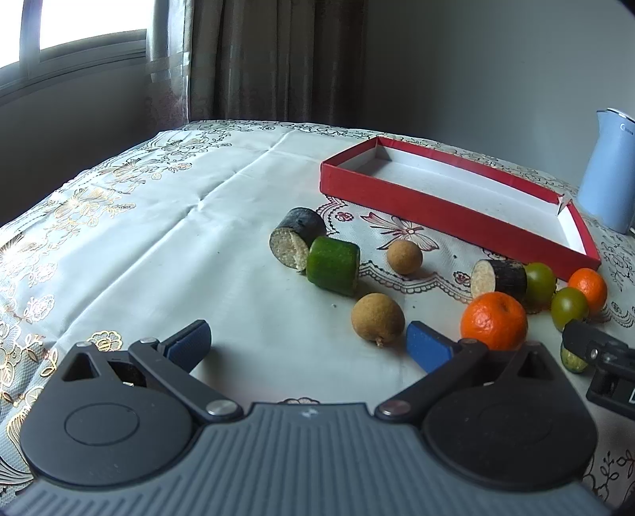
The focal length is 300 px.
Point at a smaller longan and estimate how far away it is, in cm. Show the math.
Position in the image: (404, 255)
Endpoints: (393, 241), (414, 271)
Size in pixels = sqrt((414 - 393)**2 + (271 - 241)**2) = 37 px
True size ~ 2.7 cm
Distance from the camera = focal length * true size / size in pixels = 300 * 2.7 / 37 = 21.9 cm
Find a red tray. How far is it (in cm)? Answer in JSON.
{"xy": [481, 205], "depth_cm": 32.8}
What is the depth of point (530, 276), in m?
0.182
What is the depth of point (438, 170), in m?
0.400
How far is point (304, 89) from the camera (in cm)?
91.9
